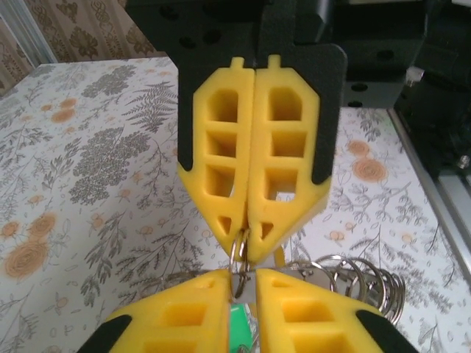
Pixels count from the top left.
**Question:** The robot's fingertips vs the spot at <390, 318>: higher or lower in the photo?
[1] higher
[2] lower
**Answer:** 1

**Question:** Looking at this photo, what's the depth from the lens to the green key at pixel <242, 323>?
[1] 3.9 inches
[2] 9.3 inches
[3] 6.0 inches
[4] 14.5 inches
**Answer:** 2

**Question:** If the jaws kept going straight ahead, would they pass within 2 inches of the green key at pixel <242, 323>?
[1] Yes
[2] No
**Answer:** 2

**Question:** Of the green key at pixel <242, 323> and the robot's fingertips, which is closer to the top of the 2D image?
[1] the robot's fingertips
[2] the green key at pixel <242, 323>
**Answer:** 1

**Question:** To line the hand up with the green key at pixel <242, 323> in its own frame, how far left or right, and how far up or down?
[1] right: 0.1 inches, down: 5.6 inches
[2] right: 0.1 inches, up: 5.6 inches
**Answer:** 1

